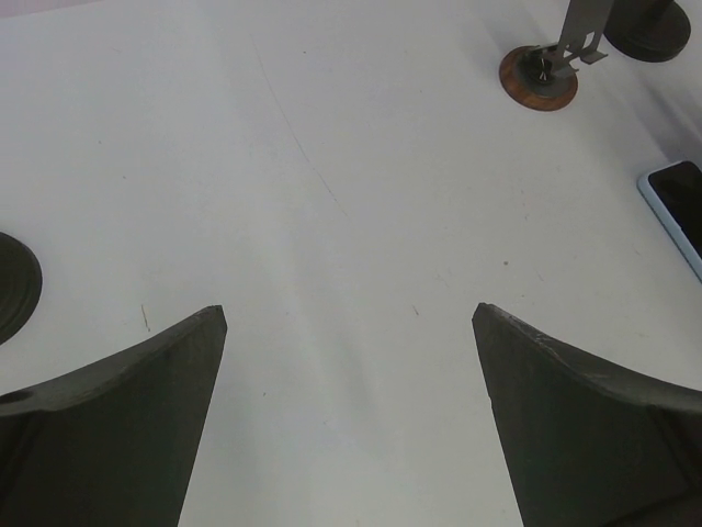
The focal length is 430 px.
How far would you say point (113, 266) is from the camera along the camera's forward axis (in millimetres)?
382

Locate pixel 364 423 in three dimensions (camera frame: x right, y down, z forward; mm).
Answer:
(8, 129, 354)

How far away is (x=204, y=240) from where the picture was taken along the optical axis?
39.9 centimetres

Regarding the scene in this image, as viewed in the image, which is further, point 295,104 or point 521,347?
point 295,104

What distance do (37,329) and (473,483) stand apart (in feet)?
1.258

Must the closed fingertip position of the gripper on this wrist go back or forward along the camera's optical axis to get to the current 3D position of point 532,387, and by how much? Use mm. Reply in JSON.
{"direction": "back", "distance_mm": 45}

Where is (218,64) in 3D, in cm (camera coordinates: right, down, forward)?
(-15.2, -22.6, 47.4)

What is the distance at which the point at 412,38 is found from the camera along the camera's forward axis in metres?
0.514

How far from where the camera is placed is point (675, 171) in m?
0.462

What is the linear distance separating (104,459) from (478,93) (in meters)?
0.512

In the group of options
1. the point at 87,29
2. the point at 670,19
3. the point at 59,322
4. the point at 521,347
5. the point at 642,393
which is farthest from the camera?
the point at 670,19

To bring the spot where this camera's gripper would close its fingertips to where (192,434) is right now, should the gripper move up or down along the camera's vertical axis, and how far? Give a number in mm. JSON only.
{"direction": "down", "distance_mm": 31}

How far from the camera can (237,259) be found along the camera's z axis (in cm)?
39.5

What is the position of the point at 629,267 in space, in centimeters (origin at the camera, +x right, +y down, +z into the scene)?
(27.7, 0.0, 42.8)

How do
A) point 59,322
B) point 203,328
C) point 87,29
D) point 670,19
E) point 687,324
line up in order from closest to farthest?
1. point 203,328
2. point 59,322
3. point 687,324
4. point 87,29
5. point 670,19

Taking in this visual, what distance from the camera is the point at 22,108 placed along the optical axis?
433 mm

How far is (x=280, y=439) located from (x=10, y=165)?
1.202 feet

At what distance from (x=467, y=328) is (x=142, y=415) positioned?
33.3 cm

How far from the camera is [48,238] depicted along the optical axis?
0.386m

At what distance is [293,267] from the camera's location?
15.64 inches

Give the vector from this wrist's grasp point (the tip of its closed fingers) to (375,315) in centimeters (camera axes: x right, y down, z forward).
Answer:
(2.1, 2.6, 23.9)

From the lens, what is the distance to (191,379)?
0.122m

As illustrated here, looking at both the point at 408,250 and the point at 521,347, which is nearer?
the point at 521,347

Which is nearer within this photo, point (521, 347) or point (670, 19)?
point (521, 347)

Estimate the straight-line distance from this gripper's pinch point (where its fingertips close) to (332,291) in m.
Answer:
0.244

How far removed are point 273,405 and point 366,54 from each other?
1.311 feet

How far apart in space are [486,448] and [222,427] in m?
0.218
